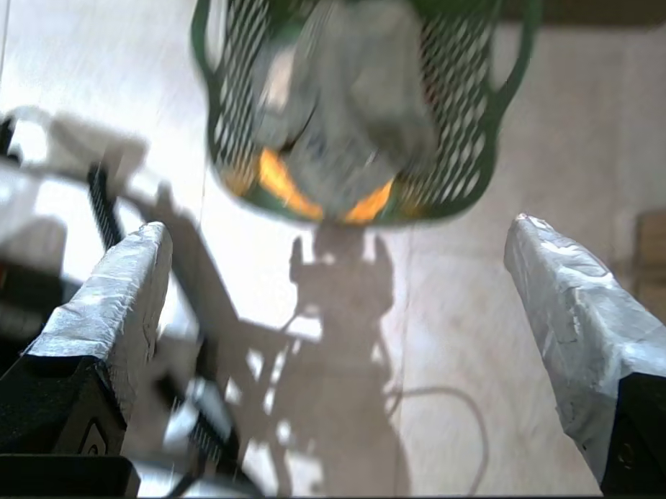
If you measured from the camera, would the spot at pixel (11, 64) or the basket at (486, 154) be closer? the basket at (486, 154)
